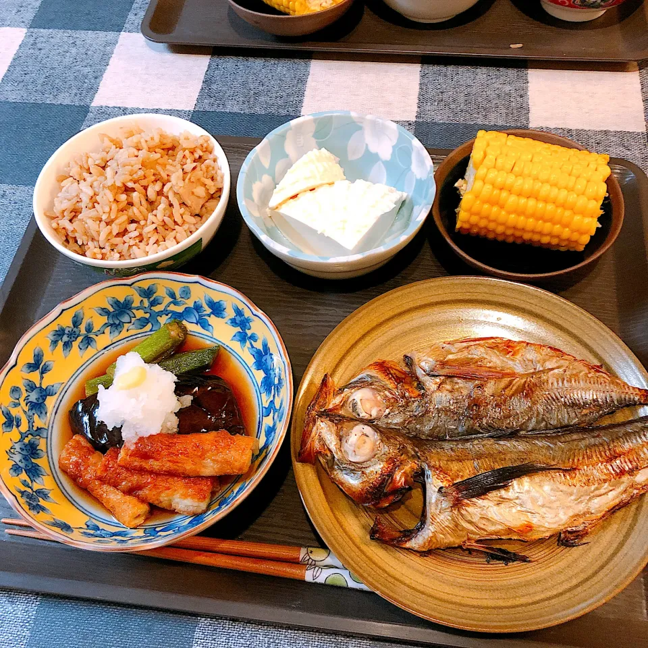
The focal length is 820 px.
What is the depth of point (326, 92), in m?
0.632
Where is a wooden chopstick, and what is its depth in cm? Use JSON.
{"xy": [227, 555], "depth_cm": 43.2}
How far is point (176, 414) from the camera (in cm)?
45.5
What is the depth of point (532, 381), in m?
0.431
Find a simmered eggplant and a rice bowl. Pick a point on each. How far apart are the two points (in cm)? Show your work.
Simmered eggplant: pixel (190, 417), depth ~ 45.4 cm
Rice bowl: pixel (133, 194), depth ~ 49.4 cm
Gap across the image ~ 13.5 cm
Depth gap = 49.4 - 45.4 = 4.0 cm
Distance = sqrt(gap across the image**2 + depth gap**2) = sqrt(13.5**2 + 4.0**2) = 14.1 cm
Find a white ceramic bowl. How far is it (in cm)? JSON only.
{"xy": [93, 145], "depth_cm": 52.2}
